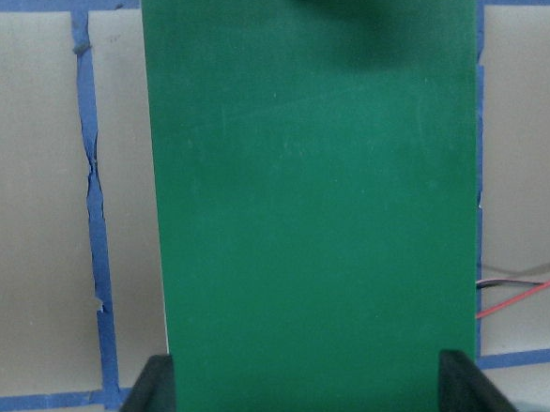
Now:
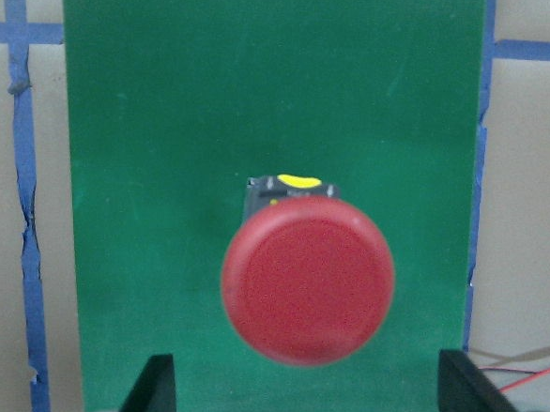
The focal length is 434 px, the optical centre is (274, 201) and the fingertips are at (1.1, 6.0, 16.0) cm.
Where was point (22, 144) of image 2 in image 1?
[85, 97]
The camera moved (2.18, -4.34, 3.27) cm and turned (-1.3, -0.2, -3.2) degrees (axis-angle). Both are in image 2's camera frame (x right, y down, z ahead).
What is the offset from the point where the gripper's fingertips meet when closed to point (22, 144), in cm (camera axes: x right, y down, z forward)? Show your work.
Match in image 1: (85, 97)
Lens distortion: small
With the camera's turn undone = (85, 97) rotated by (1.3, 0.2, 3.2) degrees = (92, 76)
Disparity in x = 92 - 22 = 70 px
Pixels from centre = 92 - 274 = -182 px
Depth = (focal length * move right - pixels from centre * move ahead) / disparity = (434 * 2.18 - (-182) * 3.27) / 70 = (946.12 - (-595.14)) / 70 = 1541.26 / 70 = 22.0 cm
Right of the camera = (x - centre x) * depth / focal length = (22 - 274) * 22.0 / 434 = -12.8 cm
Down from the camera = (y - centre y) * depth / focal length = (144 - 201) * 22.0 / 434 = -2.9 cm
From the fingertips = (right, down, depth) - fingertips = (-12.8, -2.9, 22.0) - (1.1, 6.0, 16.0) = (-13.9, -8.9, 6.0) cm
Between the fingers? no
